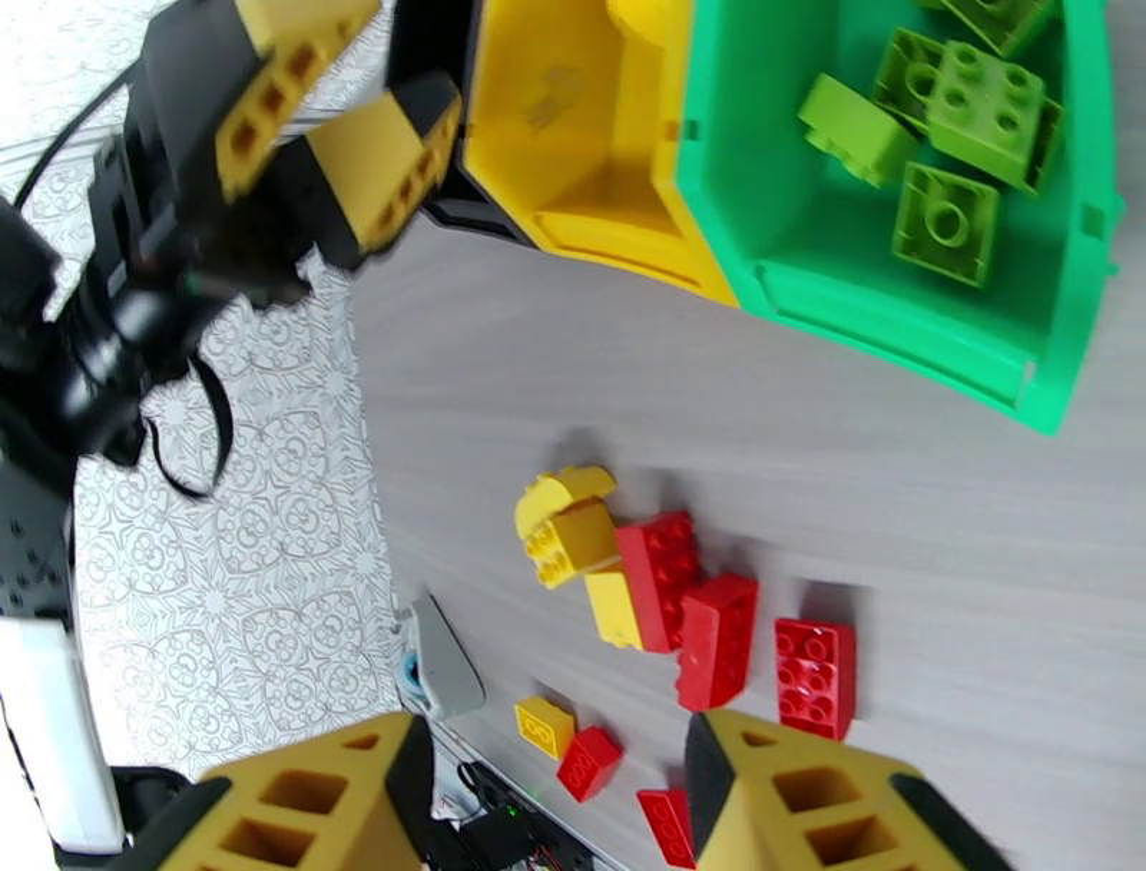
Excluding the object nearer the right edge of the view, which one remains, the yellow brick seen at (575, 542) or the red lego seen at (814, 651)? The yellow brick.
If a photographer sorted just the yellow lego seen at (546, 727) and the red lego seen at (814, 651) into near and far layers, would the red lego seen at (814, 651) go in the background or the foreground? The foreground.
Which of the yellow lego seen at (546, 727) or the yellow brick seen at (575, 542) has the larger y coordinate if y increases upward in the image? The yellow brick.
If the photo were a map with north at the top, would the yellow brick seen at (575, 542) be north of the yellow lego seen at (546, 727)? Yes.
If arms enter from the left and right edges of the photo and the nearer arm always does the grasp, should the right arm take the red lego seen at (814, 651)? Yes.
